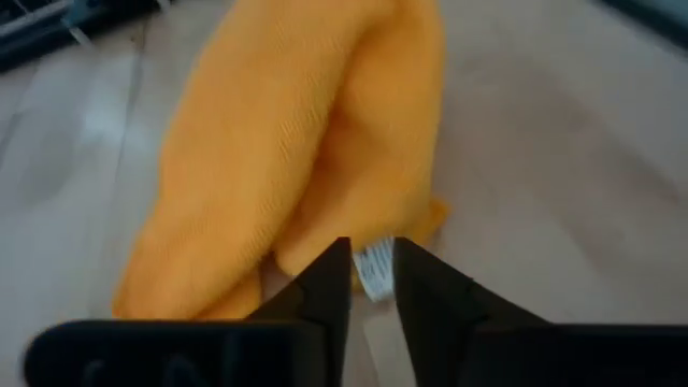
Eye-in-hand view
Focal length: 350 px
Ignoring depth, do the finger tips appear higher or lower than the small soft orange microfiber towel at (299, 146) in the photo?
lower
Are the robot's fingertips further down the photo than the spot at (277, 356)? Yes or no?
no
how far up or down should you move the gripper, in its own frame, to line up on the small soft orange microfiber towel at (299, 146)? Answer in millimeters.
29 millimeters up
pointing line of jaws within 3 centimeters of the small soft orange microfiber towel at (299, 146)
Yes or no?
no
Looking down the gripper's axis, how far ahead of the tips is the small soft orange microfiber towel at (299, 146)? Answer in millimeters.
28 millimeters
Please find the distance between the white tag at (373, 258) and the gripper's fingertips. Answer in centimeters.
2.9 centimeters
